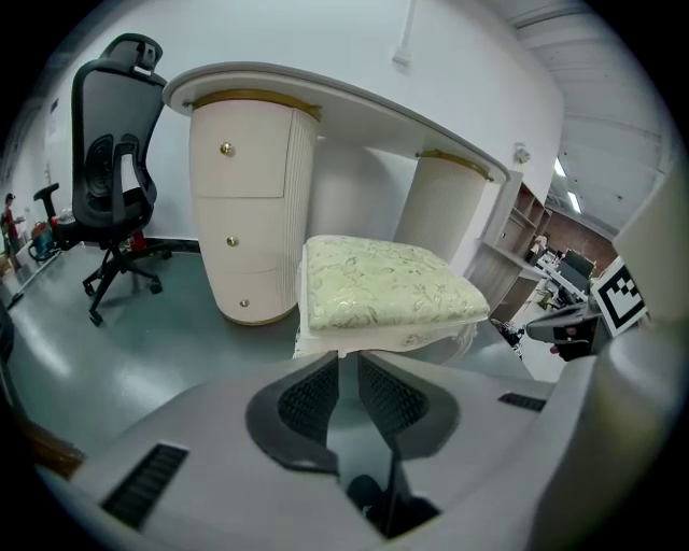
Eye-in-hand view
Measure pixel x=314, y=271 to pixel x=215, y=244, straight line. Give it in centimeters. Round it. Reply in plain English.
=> Just about 33 cm.
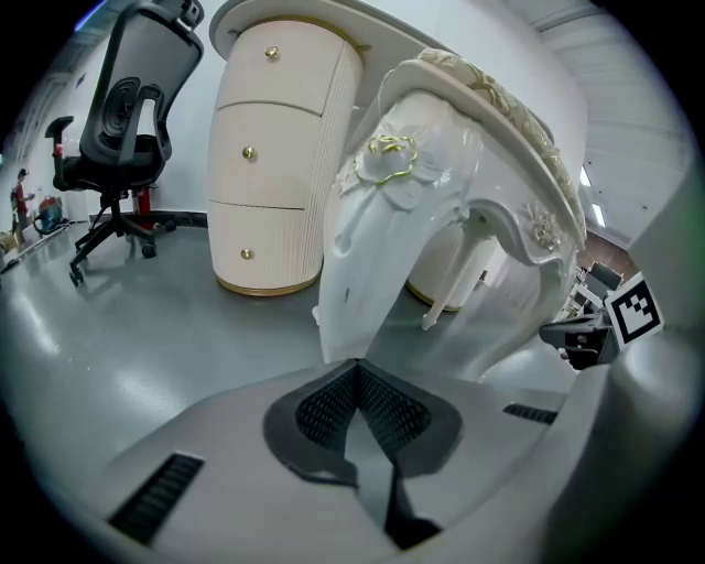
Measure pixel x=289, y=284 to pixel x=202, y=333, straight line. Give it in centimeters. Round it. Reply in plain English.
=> Just about 25 cm.
